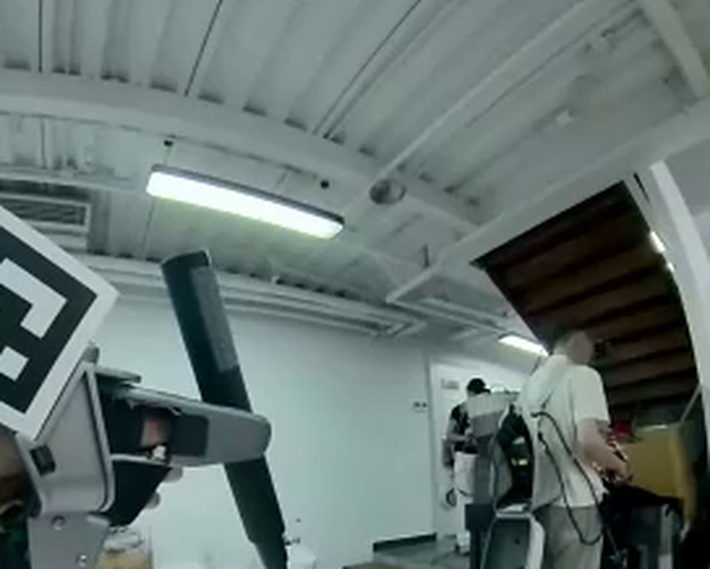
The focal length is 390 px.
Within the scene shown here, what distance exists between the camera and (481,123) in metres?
2.932

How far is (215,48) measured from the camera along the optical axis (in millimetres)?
2133

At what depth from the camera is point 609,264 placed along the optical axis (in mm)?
3681

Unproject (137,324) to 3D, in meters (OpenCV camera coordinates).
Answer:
(-2.001, 0.294, 3.351)

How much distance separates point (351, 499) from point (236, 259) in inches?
112.34

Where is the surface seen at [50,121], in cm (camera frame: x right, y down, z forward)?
(-184.3, -120.0, 214.8)

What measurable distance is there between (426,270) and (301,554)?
286.6 centimetres

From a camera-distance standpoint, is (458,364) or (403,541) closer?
(403,541)

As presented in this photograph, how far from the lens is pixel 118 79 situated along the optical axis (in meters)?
2.124

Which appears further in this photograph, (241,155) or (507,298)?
(507,298)

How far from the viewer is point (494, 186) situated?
355.1cm

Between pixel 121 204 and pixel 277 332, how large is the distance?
2.044 m

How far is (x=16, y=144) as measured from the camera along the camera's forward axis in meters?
2.192

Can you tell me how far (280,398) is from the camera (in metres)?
3.916

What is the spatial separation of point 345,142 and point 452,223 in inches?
44.87

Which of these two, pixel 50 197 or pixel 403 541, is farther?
pixel 403 541

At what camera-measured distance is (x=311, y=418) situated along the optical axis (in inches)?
159.10

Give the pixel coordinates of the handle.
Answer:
(207,340)
